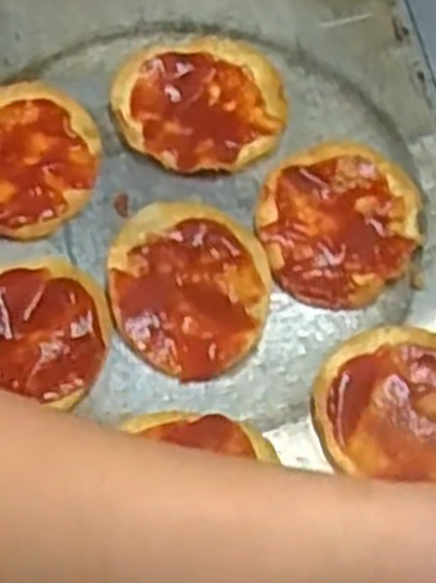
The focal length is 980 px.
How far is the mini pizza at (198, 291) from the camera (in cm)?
52.3
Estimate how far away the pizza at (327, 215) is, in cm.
54.4
